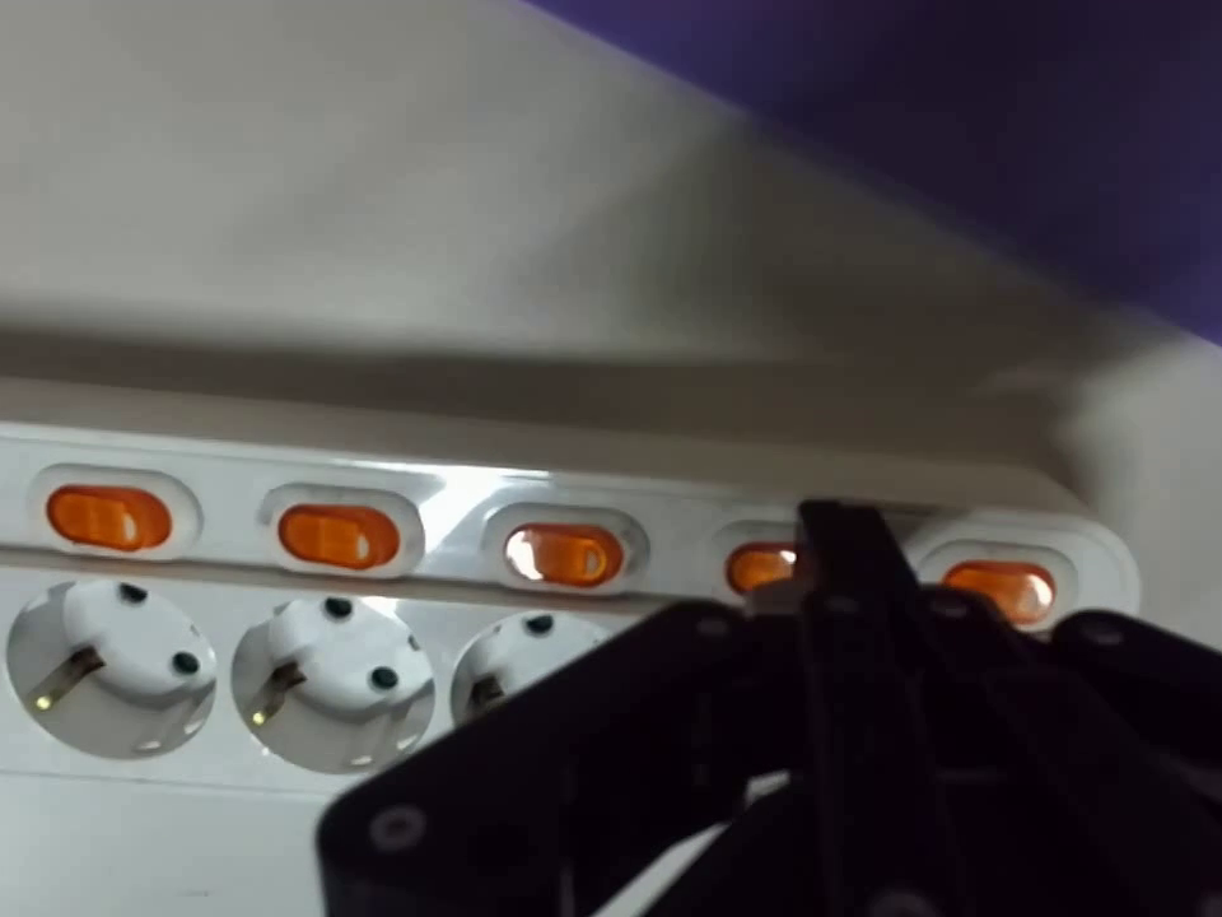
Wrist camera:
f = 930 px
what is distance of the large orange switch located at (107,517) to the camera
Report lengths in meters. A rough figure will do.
Its depth is about 0.17 meters.
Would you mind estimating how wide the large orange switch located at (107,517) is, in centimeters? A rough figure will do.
I'd put it at 1 centimeter.
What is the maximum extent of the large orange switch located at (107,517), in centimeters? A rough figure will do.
2 centimeters end to end.
